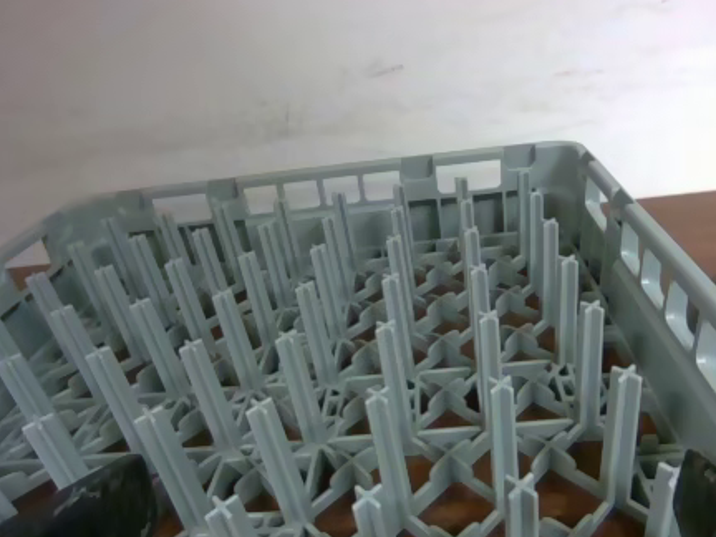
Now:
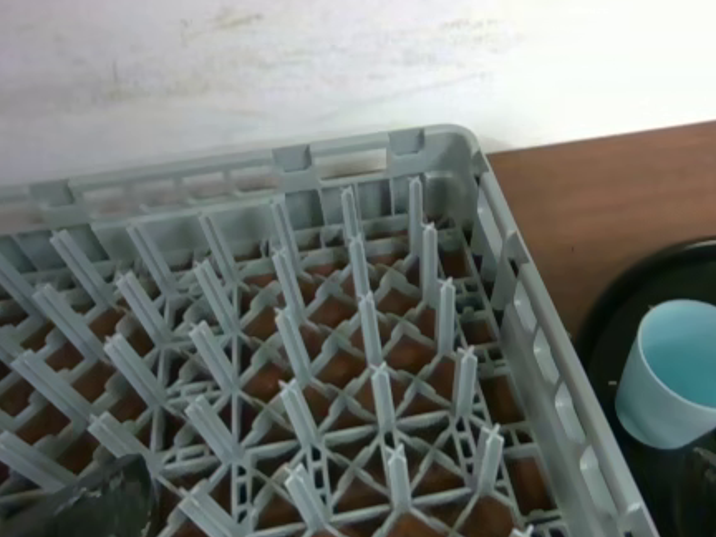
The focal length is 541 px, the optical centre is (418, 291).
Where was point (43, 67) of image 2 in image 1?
[237, 107]
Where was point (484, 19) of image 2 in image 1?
[592, 69]
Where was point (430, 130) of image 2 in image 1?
[541, 144]
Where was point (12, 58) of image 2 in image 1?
[218, 101]
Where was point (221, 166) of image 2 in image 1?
[357, 170]
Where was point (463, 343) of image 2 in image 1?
hidden
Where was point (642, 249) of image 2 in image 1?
out of view
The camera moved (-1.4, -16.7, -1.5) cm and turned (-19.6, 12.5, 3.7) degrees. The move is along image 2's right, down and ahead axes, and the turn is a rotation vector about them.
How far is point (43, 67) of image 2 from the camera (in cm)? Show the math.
In image 1: (237, 107)
Lens distortion: small
Corrected for the turn = (237, 107) rotated by (19.6, -12.5, -3.7) degrees = (8, -159)
Shift in y = -159 - 67 = -226 px
Pixels from centre = -159 - 291 = -450 px
Depth = (focal length × move down - pixels from centre × move ahead) / shift = (541 × (-16.7) - (-450) × (-1.5)) / (-226) = (-9034.7 - 675) / (-226) = -9709.7 / (-226) = 43.0 cm
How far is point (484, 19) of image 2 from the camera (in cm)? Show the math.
In image 1: (592, 69)
Lens distortion: small
Corrected for the turn = (592, 69) rotated by (19.6, -12.5, -3.7) degrees = (469, -185)
Shift in y = -185 - 19 = -204 px
Pixels from centre = -185 - 291 = -476 px
Depth = (focal length × move down - pixels from centre × move ahead) / shift = (541 × (-16.7) - (-476) × (-1.5)) / (-204) = (-9034.7 - 714) / (-204) = -9748.7 / (-204) = 47.8 cm
